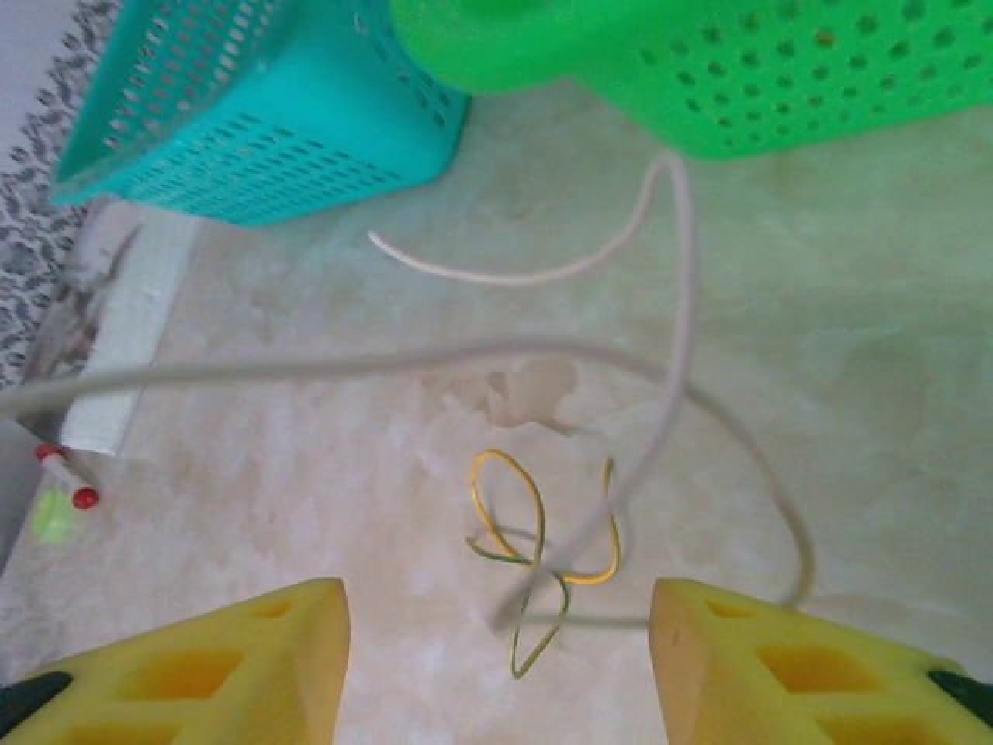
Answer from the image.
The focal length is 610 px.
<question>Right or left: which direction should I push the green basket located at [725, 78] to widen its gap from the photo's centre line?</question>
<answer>Right.</answer>
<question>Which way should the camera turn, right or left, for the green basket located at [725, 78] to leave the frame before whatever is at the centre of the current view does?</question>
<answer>Left.</answer>
